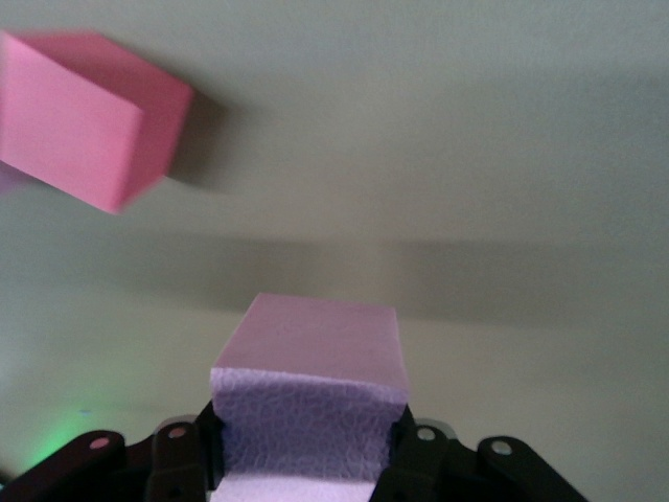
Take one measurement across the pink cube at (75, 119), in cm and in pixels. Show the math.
Actual span ≈ 8.1 cm
Edges: (46, 182), (112, 42)
Span in pixels = √((112 - 46)² + (182 - 42)²) = 155 px
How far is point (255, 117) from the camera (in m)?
0.230
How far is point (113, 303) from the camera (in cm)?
30.9
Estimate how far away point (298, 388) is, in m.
0.115
